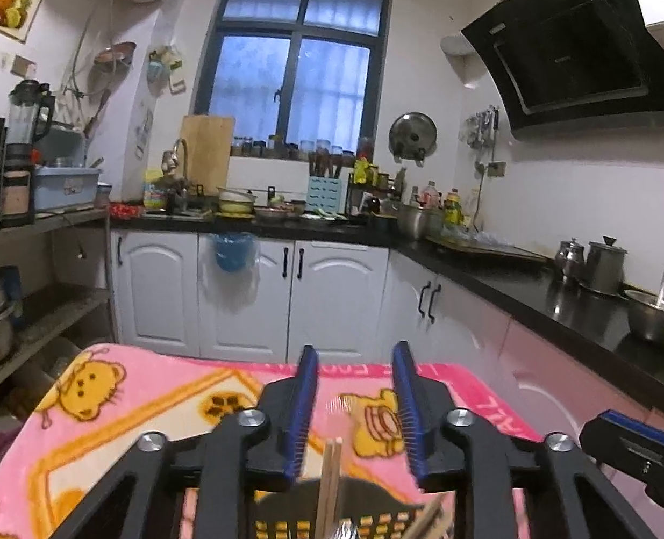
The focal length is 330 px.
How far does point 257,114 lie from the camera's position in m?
1.839

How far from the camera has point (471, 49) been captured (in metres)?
1.557

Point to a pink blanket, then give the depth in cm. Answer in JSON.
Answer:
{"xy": [147, 409], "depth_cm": 40.8}

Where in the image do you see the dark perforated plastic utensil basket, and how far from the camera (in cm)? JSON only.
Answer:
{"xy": [383, 527], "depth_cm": 19.1}

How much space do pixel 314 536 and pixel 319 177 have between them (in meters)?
1.802

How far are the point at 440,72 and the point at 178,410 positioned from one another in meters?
2.213

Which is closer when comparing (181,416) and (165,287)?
(181,416)

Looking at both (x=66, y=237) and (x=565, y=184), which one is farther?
(x=66, y=237)

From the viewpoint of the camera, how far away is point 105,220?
3.798 feet

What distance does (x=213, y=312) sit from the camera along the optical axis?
54.14 inches

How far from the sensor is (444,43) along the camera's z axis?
5.625 feet

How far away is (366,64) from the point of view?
185.8cm

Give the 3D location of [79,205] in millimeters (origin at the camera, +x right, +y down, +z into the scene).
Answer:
(-992, -257, 1002)

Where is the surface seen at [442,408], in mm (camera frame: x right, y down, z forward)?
(30, 38, 81)

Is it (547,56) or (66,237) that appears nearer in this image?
(547,56)

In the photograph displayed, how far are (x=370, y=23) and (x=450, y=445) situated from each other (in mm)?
2457

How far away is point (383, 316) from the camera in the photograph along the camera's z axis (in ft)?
4.780

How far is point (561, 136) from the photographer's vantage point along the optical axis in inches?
41.32

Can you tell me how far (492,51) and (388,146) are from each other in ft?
2.895
